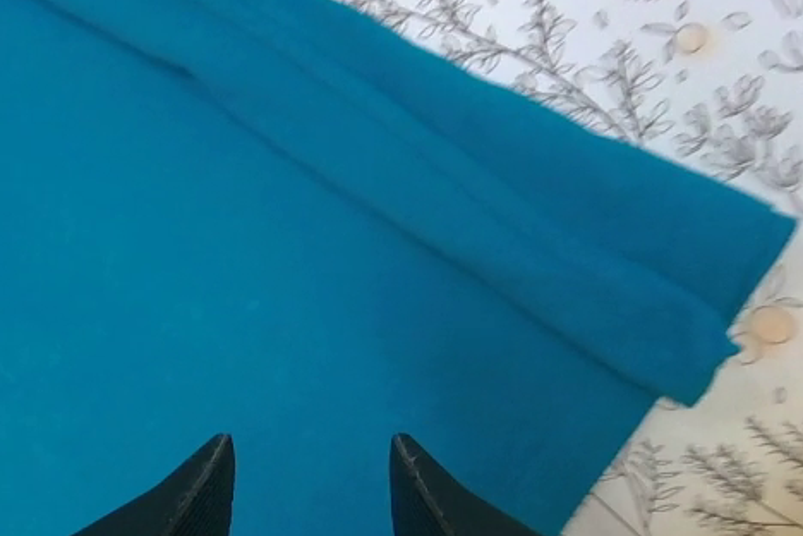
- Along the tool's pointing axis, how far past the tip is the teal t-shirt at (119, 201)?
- 14.6 cm
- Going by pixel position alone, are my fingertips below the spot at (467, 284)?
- yes
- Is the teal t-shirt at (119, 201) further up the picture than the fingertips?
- yes
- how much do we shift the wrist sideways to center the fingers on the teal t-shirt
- 8.0 cm left
